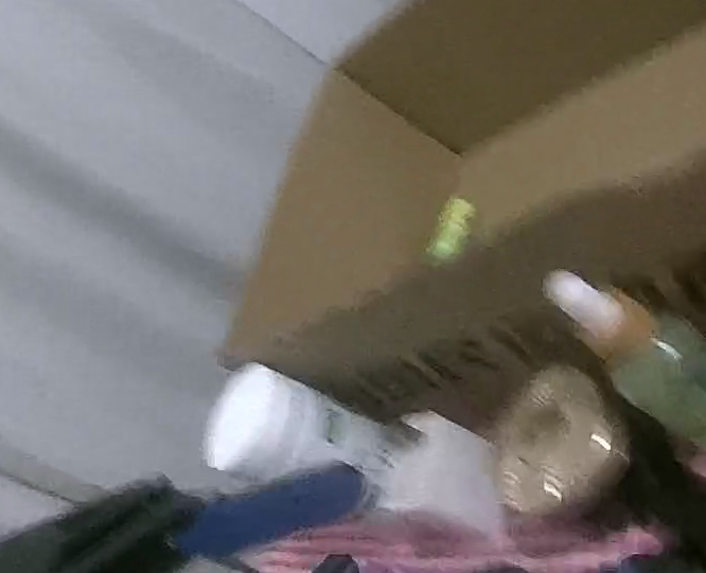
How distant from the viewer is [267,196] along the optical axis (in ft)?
4.95

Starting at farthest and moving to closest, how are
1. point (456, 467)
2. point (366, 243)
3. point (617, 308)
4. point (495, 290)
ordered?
1. point (366, 243)
2. point (456, 467)
3. point (495, 290)
4. point (617, 308)

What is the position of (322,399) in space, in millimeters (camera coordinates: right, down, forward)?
(-14, 49, 346)

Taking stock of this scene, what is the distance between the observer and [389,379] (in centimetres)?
31.9

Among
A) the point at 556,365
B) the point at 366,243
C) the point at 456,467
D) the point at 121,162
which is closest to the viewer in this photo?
the point at 556,365

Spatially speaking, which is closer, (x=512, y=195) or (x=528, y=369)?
(x=528, y=369)

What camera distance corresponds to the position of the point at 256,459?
0.32 meters

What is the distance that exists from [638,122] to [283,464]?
237 mm

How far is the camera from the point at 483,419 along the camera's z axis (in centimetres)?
33.5

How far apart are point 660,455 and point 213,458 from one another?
185 mm

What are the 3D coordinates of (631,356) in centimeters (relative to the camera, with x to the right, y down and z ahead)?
(7.7, 1.9, 21.2)

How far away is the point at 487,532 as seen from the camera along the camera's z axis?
1.034 ft

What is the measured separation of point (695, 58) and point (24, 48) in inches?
48.68

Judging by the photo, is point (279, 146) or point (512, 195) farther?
point (279, 146)

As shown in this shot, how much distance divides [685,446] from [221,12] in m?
1.46

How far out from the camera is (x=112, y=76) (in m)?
1.36

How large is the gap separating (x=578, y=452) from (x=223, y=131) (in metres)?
1.30

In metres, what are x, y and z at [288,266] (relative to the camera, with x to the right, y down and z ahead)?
(-0.034, -0.011, 0.414)

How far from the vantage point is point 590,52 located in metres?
0.40

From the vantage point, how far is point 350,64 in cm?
46.5

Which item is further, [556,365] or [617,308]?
[556,365]

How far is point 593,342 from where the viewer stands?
0.700 ft
